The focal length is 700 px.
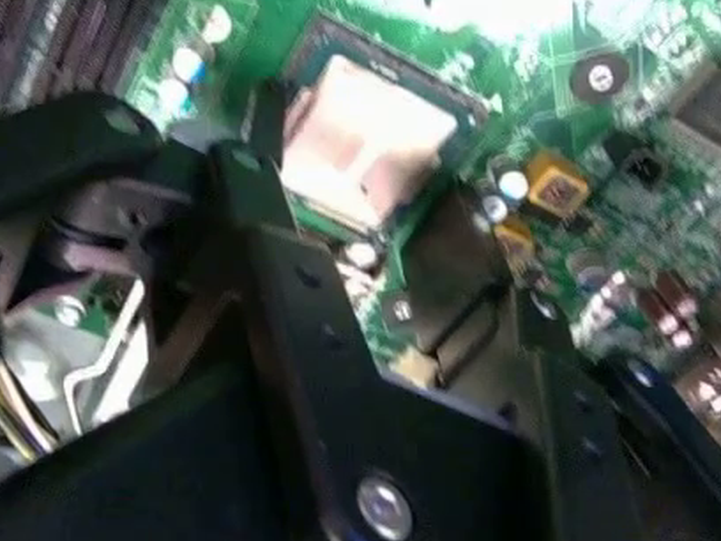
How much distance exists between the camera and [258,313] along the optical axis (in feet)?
0.267

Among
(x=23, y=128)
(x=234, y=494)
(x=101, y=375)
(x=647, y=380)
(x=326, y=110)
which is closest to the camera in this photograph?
(x=234, y=494)

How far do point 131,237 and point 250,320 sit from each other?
0.115ft

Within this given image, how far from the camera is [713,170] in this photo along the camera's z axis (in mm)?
167

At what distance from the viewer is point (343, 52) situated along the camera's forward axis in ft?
0.459

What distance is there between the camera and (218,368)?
7.8 cm

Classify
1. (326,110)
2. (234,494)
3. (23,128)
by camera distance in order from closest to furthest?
1. (234,494)
2. (23,128)
3. (326,110)

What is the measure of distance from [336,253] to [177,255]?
70 mm

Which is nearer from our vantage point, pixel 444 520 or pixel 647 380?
pixel 444 520

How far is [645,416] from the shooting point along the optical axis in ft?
0.383

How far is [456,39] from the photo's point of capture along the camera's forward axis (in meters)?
0.143

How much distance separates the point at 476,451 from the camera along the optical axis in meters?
0.087

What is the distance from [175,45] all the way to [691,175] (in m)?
0.121

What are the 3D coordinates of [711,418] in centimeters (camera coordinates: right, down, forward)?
(9.8, 4.1, 20.8)

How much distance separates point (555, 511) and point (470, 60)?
97 millimetres

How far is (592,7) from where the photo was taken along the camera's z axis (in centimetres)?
14.0

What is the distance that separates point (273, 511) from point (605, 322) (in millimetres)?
150

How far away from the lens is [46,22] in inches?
5.19

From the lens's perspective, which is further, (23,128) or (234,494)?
(23,128)

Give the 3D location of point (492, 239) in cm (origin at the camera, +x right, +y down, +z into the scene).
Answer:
(2.6, -0.6, 14.1)

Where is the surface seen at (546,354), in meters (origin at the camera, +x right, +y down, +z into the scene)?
(0.027, 0.012, 0.105)

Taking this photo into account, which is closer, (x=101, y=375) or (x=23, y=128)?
(x=23, y=128)
